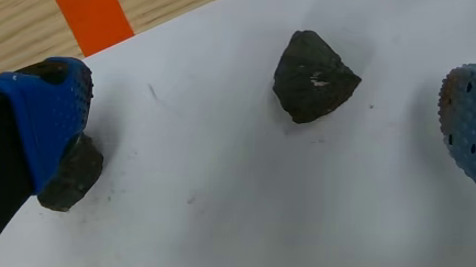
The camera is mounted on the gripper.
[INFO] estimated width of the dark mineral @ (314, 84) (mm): 21
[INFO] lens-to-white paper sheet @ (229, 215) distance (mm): 158
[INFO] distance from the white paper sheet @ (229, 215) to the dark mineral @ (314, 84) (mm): 65
